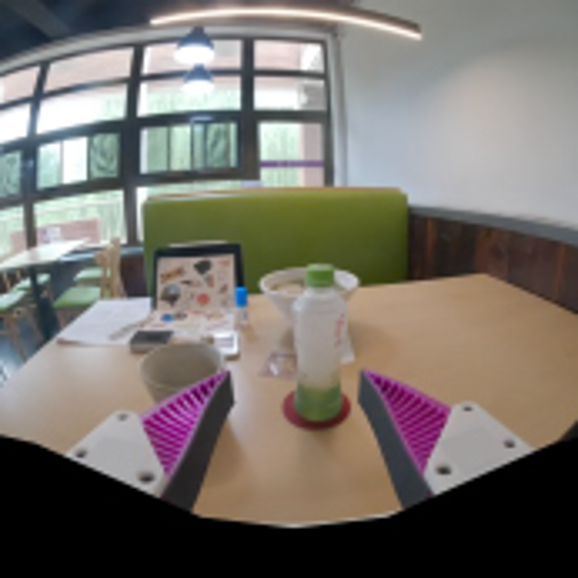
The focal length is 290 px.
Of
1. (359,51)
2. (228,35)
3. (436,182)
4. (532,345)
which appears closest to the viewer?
(532,345)

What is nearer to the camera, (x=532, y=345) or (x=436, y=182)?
(x=532, y=345)

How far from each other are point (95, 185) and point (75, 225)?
1.693 feet

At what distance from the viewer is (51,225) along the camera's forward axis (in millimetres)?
2432

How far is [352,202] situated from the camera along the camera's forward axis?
4.308 feet

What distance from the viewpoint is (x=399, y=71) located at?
61.88 inches

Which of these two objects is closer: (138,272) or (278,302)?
(278,302)

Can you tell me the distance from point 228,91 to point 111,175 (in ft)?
5.25

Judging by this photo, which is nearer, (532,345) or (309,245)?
(532,345)

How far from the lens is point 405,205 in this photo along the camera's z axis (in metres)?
1.38

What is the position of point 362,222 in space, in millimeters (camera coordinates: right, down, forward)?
(355, -319, 1357)

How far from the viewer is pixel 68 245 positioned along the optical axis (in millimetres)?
2019

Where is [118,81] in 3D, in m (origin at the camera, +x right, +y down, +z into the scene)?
(-1.935, -2.235, 2.180)

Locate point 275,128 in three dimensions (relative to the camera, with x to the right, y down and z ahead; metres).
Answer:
(-0.160, -1.808, 2.961)

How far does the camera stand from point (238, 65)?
2.58 meters

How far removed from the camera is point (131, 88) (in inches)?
90.02

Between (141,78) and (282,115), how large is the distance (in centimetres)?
173.8

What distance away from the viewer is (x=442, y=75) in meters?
1.17

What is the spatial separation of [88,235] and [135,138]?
1.20 meters

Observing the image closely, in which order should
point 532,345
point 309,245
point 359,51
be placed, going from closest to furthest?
point 532,345, point 309,245, point 359,51

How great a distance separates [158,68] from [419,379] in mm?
3637

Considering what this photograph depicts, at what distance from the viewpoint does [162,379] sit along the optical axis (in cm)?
35.0

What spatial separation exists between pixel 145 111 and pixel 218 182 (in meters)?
1.22
